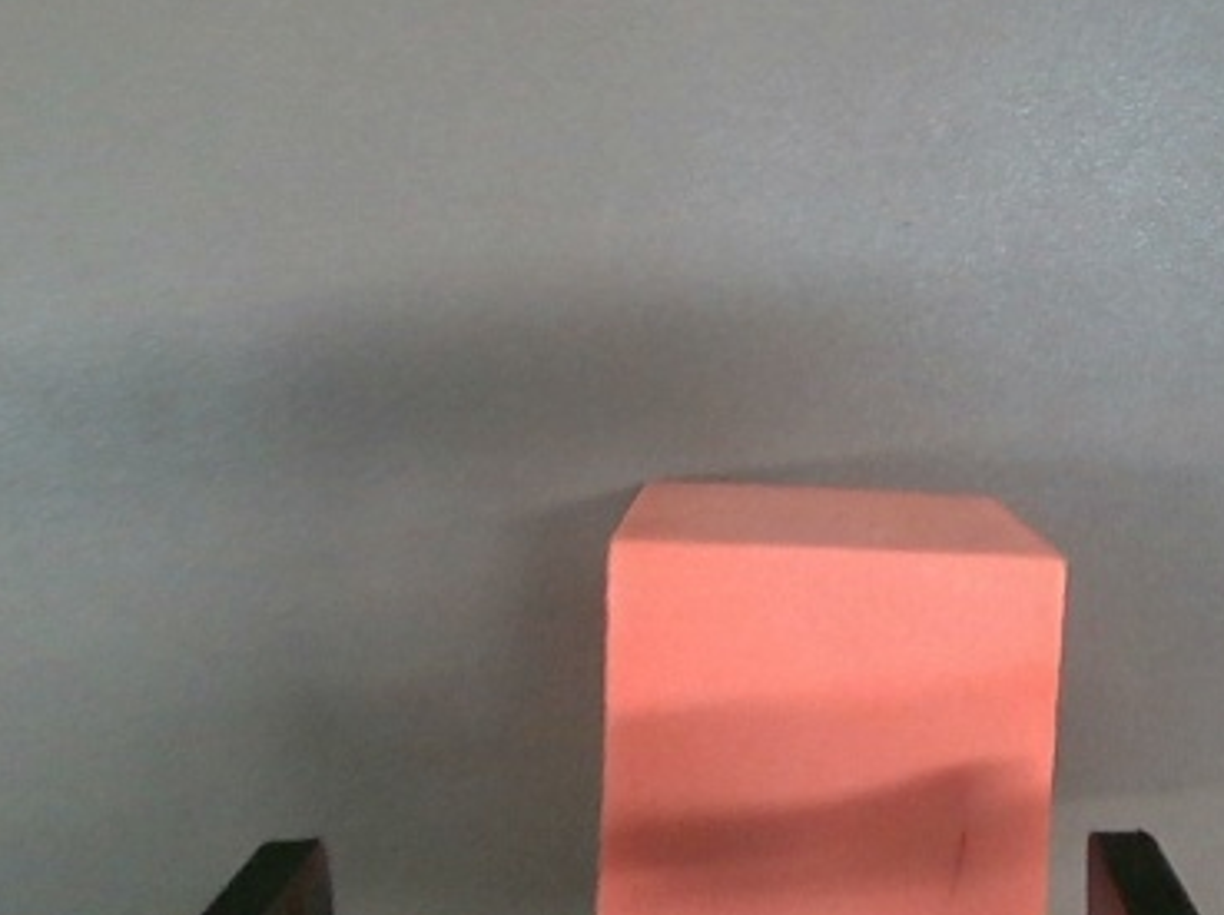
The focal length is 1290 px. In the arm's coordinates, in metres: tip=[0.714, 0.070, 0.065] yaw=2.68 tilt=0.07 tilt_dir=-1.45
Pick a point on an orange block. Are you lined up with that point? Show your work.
Orange block: at (834, 731)
Going straight down, the gripper lands at: (722, 813)
Gap right in the picture ≈ 0.015 m
Gap up in the picture ≈ 0.012 m
Picture right, in the arm's axes = (cos(yaw), sin(yaw)) = (cos(2.68), sin(2.68)) = (-0.895, 0.445)
Picture up, in the arm's axes = (-sin(yaw), cos(yaw)) = (-0.445, -0.895)
Move = gap right × picture right + gap up × picture up = 0.015 × (-0.895, 0.445) + 0.012 × (-0.445, -0.895) = (-0.019, -0.004) m
Goal = tip + move = (0.714, 0.070) + (-0.019, -0.004) = (0.695, 0.066) m
Length of the move = √((-0.019)² + (-0.004)²) = 0.019 m
Lined up (within 0.02 m)? 0.019 < 0.02, so yes
